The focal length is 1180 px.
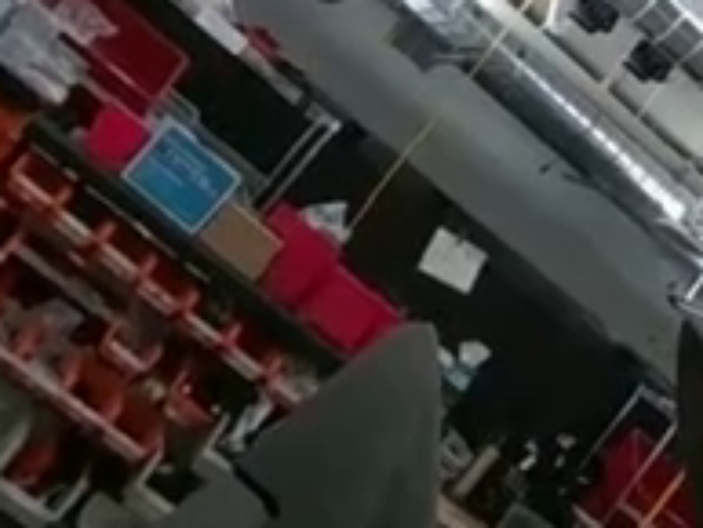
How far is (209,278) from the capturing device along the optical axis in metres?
2.331

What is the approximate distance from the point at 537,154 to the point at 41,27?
3.124 meters

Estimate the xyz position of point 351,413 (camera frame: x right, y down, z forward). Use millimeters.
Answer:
(0, 10, 83)

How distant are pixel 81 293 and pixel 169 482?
405mm

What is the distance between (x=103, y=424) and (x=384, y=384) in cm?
226.1

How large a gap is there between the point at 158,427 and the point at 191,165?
1.674 ft

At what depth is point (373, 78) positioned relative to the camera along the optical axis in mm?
5382

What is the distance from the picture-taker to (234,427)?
2.323 metres

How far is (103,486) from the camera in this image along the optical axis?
238.7 cm

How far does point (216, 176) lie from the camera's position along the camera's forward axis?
2.280m

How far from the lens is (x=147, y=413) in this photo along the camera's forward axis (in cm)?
233.8

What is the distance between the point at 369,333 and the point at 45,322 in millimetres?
633

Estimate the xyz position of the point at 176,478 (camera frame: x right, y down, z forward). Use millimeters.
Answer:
(-334, 411, 2348)

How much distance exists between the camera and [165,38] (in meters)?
4.648

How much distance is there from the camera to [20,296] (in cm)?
235.0

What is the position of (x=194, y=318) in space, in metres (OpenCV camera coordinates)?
(-0.298, 0.101, 2.317)

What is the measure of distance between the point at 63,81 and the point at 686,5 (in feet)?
8.664

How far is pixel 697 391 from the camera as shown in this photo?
0.096 meters
